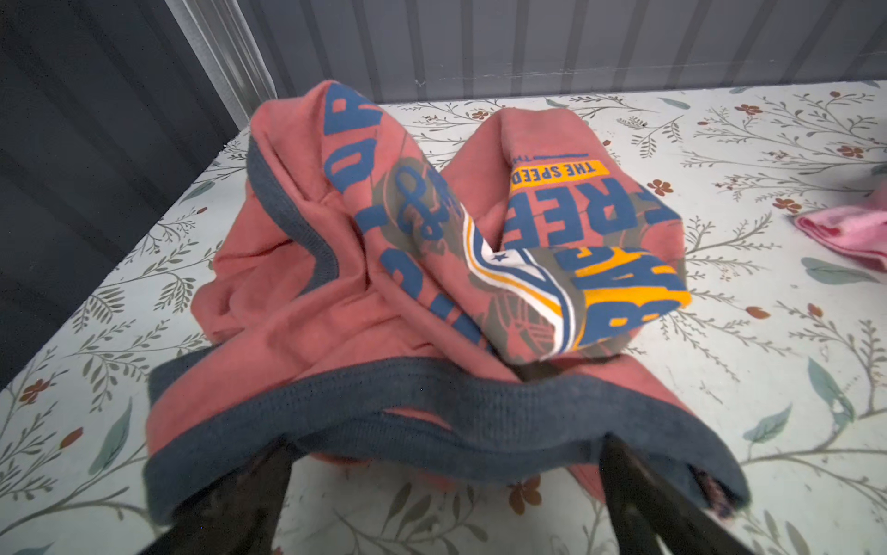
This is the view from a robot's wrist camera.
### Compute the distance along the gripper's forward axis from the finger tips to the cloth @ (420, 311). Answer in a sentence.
In the pointing direction, the distance still to close between the jaws and the cloth @ (420, 311) is 1.0 inches.

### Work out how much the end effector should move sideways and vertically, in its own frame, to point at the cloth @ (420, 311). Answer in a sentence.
To line the gripper up with the cloth @ (420, 311) in its own frame, it should move 0.3 inches to the left and 1.3 inches up.

